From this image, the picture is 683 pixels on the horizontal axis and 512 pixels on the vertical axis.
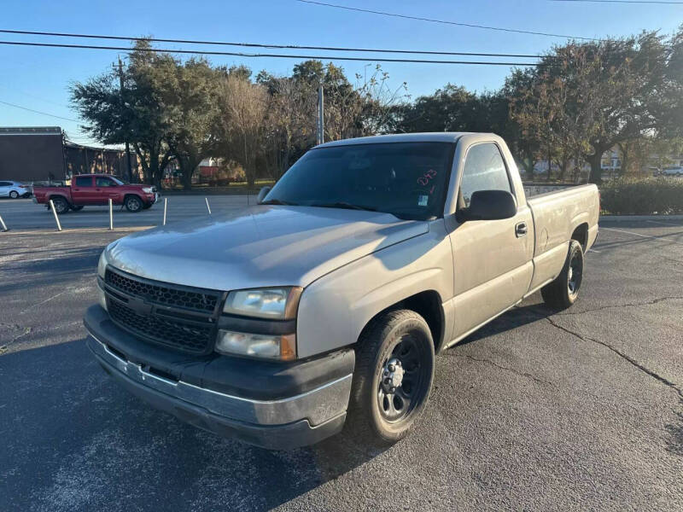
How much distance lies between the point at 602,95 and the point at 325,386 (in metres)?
21.6

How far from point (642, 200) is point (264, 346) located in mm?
17554

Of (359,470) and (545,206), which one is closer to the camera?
(359,470)

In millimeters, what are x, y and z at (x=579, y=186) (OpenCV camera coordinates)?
(2985, -874, 5773)

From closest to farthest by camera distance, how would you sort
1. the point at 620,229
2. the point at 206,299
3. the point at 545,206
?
the point at 206,299 < the point at 545,206 < the point at 620,229

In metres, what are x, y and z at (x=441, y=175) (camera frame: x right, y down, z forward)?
(0.73, -0.59, 3.37)

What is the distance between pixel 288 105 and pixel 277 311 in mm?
27633

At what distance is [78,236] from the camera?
11883mm

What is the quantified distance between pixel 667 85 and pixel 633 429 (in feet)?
117

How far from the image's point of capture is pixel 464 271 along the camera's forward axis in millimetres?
3252

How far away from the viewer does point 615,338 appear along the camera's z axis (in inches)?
186

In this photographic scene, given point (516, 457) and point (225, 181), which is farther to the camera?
point (225, 181)

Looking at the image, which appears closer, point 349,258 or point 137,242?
point 349,258

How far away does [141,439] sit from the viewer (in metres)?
3.02

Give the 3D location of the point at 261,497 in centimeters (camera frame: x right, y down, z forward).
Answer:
(-43, 130, 247)

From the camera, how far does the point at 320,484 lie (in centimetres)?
257

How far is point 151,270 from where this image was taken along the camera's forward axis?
2.48 metres

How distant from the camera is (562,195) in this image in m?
5.02

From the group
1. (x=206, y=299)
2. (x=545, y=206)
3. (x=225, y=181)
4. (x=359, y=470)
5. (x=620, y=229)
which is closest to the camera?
(x=206, y=299)

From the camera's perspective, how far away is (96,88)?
34.1m

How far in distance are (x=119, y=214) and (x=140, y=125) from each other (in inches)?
651

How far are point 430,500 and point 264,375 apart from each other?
3.85 ft

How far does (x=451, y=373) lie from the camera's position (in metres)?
3.93
